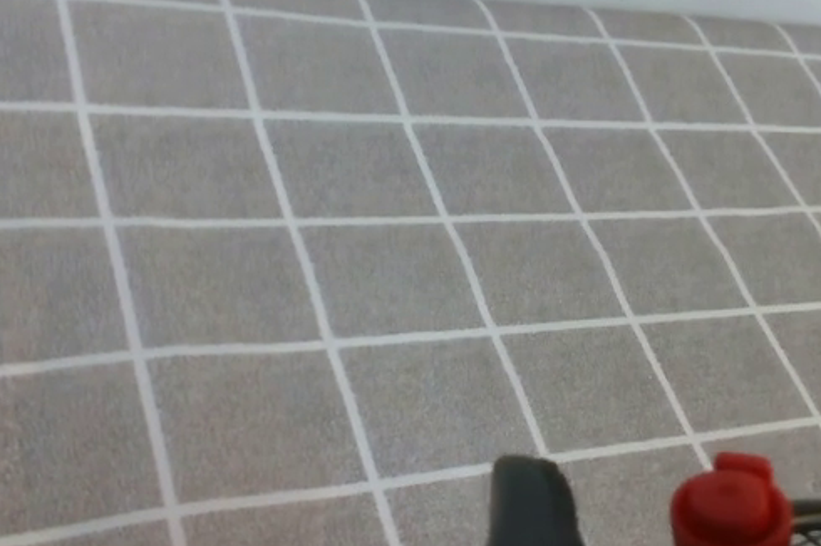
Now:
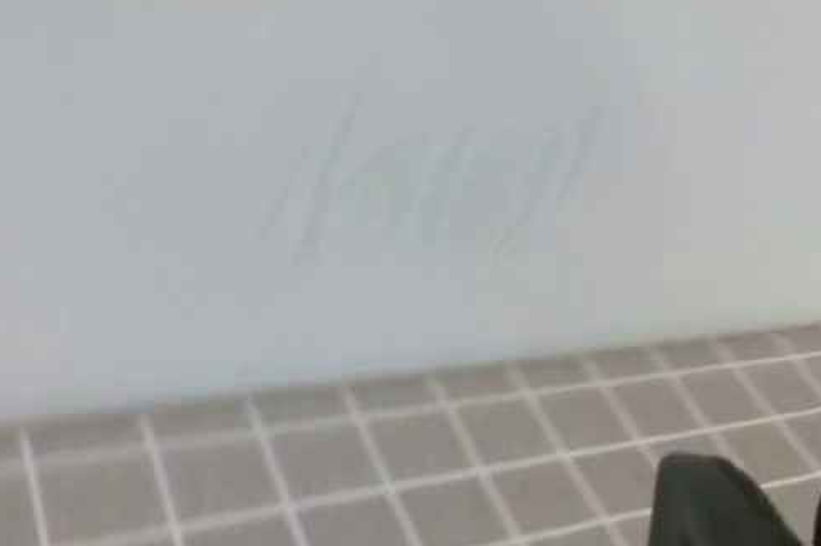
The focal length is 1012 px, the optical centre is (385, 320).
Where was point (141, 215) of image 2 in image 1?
out of view
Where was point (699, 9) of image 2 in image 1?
out of view
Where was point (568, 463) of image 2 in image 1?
[754, 134]
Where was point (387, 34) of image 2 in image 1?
out of view
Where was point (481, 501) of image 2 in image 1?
[647, 155]
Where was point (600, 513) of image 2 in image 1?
[792, 196]
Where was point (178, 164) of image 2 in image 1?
out of view
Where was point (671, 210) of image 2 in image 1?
out of view
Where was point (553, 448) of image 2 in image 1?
[735, 114]
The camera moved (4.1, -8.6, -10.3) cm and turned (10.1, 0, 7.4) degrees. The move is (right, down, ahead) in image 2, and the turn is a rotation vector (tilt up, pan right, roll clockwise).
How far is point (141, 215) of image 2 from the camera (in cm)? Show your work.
Same point in image 1: out of view, so can't triangulate
Depth by eye ≈ 38.3 cm
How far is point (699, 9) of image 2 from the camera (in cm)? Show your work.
Same point in image 1: out of view, so can't triangulate
Depth by eye ≈ 42.1 cm
